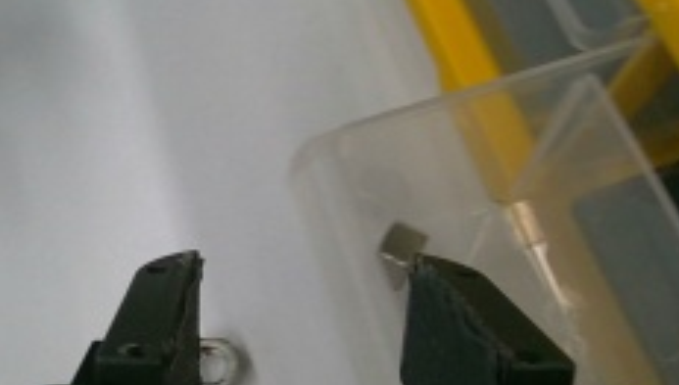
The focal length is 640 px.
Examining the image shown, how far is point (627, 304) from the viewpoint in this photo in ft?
0.682

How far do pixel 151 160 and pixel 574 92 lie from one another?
16.8cm

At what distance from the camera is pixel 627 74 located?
0.191m

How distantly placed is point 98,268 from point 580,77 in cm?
18.4

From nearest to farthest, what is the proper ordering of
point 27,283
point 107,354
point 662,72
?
point 107,354 → point 662,72 → point 27,283

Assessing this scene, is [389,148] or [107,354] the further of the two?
[389,148]

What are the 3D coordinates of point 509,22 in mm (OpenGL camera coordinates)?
(61, 62, -255)

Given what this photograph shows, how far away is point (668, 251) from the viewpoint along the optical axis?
17.0cm

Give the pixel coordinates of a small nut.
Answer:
(401, 245)

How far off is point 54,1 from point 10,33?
0.089ft

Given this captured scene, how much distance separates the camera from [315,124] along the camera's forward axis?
0.930 ft

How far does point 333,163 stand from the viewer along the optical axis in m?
0.162

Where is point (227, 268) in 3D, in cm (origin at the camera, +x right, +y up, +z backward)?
(-4.5, -3.1, -25.2)

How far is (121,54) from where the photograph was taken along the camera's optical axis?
0.295m

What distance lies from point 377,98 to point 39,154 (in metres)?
0.152

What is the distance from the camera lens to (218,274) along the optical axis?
0.251 m

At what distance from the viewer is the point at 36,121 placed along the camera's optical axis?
10.93 inches

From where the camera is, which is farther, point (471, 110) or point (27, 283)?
point (27, 283)
